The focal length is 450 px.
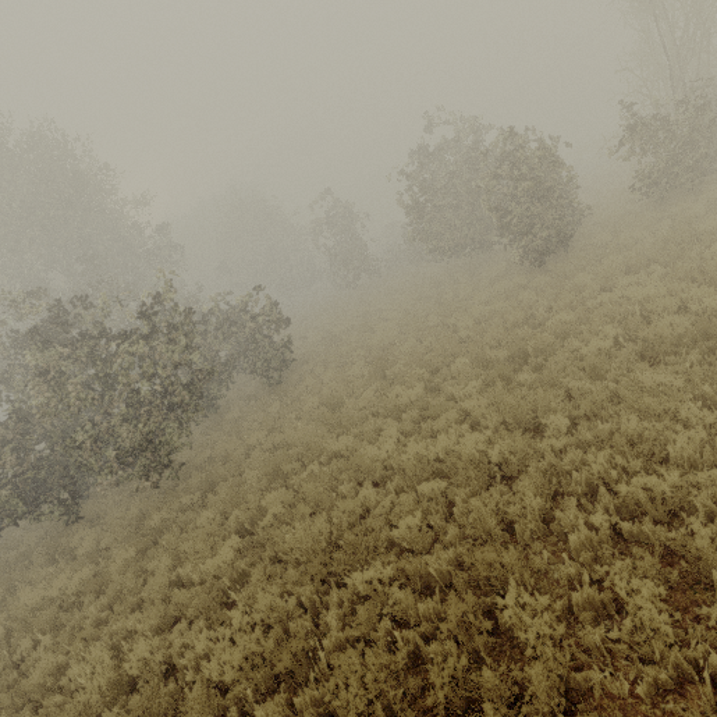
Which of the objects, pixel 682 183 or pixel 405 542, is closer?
pixel 405 542

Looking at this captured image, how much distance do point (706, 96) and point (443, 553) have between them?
1878 cm

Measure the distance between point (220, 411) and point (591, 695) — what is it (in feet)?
53.8

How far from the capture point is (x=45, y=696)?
6.84 m

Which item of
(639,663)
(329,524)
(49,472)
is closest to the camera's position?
(639,663)

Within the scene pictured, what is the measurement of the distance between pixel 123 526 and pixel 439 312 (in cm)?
1252

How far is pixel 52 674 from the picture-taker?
705cm

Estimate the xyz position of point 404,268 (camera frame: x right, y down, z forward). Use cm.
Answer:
(337, -673, 3331)

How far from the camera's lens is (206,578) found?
300 inches

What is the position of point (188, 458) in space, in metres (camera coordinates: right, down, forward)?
(-5.40, 3.18, 13.93)

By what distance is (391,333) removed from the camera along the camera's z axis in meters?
17.0

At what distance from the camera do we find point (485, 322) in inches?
504

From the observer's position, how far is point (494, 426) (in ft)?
26.6

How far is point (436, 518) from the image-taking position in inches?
261

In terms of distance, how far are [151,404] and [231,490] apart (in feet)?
13.1

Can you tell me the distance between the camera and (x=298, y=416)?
14007mm

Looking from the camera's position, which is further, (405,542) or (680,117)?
(680,117)

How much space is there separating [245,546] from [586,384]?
696cm

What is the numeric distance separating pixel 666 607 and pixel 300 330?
82.5 ft

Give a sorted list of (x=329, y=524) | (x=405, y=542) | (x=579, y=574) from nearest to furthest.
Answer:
1. (x=579, y=574)
2. (x=405, y=542)
3. (x=329, y=524)

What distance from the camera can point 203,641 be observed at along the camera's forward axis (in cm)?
597

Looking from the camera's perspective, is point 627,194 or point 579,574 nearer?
point 579,574

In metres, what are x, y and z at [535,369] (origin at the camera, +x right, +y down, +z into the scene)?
(3.81, 0.24, 9.80)
